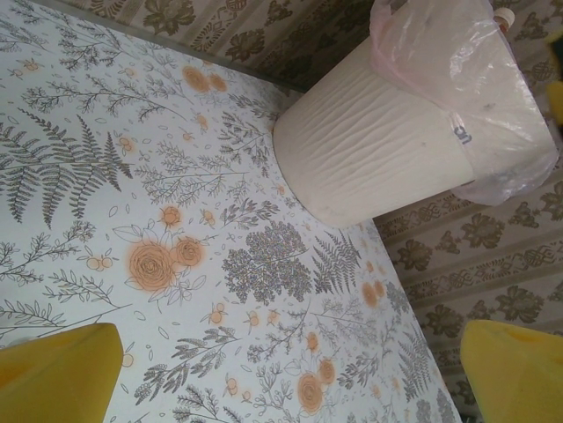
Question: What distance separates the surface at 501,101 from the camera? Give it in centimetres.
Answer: 33.5 centimetres

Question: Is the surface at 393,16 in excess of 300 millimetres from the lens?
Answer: yes

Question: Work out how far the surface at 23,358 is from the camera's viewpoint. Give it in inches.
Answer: 2.8 inches

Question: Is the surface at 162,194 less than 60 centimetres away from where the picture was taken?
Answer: yes

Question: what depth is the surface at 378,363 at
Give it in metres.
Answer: 0.489 metres

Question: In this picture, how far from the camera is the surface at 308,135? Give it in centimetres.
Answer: 47.0 centimetres

